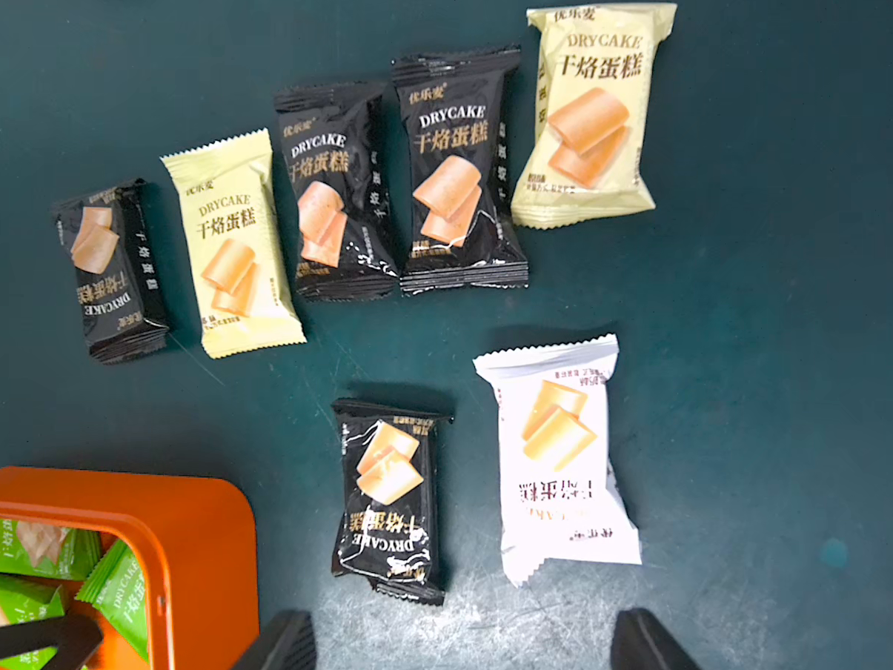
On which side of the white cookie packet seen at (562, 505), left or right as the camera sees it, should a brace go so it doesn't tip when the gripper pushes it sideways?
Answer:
Right
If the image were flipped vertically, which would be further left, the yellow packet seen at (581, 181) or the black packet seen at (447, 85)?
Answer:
The black packet
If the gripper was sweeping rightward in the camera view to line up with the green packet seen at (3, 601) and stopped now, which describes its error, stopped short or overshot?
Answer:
Overshot
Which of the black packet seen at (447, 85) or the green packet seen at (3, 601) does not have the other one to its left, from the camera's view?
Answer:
The green packet
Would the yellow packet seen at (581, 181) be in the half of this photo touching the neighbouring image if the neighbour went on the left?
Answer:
No
